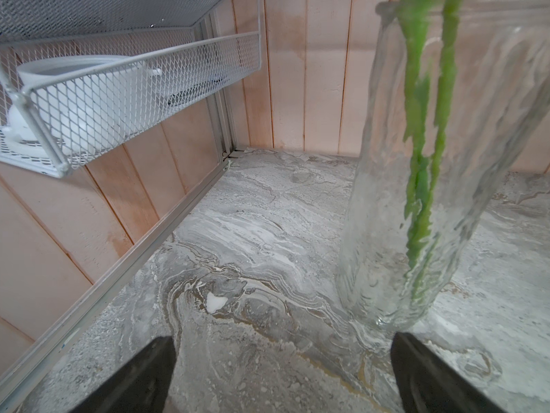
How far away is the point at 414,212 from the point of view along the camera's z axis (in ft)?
0.385

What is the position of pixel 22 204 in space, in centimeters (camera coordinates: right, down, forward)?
(-25.4, -0.1, 24.1)

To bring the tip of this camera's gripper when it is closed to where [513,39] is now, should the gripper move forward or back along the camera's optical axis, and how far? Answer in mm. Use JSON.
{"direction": "back", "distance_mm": 21}

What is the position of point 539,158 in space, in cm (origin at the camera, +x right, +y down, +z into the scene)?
(40.7, -6.8, 34.1)

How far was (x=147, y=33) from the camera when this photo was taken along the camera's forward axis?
0.299 metres

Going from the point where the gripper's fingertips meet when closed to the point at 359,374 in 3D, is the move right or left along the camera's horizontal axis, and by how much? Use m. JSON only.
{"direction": "right", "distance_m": 0.058}

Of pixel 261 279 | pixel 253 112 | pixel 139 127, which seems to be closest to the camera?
pixel 139 127

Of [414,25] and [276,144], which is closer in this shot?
[414,25]

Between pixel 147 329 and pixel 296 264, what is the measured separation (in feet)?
0.481

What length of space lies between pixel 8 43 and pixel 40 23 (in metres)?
0.028

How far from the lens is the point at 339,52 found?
1.204 ft

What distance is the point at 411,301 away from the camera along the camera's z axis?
0.156 metres

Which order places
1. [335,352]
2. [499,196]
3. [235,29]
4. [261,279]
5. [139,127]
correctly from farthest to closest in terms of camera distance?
[235,29], [499,196], [261,279], [139,127], [335,352]

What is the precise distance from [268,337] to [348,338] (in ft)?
0.212

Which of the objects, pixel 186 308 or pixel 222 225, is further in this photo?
pixel 222 225

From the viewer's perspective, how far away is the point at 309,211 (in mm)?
307

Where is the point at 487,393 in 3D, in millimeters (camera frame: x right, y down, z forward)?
(144, 118, 148)

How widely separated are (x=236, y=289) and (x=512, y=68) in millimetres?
226

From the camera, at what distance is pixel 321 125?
17.18 inches

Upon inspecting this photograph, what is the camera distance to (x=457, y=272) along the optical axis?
0.718 feet

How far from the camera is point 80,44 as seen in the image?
23.1cm

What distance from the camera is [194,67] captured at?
0.250 metres

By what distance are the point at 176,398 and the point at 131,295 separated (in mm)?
109

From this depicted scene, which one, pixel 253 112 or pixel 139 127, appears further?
pixel 253 112

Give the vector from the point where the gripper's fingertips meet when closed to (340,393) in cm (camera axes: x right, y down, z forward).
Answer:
(4.3, 6.9, 6.2)

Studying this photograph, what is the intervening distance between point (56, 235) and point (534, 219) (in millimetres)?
555

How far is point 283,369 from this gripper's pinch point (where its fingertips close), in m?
0.099
